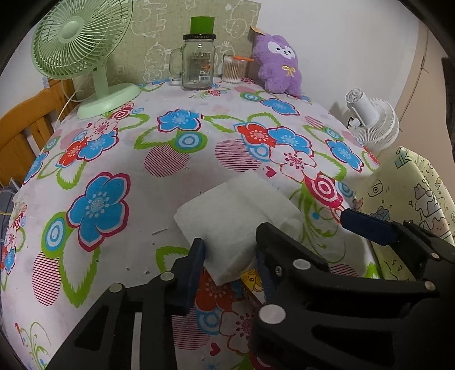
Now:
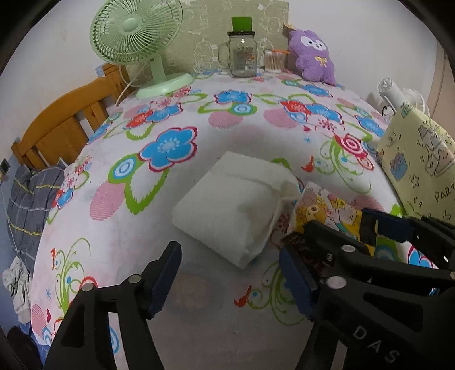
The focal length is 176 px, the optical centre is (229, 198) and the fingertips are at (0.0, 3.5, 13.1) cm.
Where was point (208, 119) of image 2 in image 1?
[144, 161]
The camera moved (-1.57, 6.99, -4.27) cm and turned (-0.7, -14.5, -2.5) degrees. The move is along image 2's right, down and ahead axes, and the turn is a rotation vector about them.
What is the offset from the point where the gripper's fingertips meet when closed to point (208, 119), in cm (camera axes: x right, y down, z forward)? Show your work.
Same point in image 1: (144, 161)
Lens distortion: too large to triangulate
Depth ≈ 24.8 cm
Right of the camera ≈ -3.2 cm
Down from the camera ≈ -12.1 cm
Offset = (right, down, depth) - fingertips = (-3.2, -12.1, 24.8) - (0.0, 3.5, 13.1) = (-3.2, -15.6, 11.7) cm
Between the fingers? no
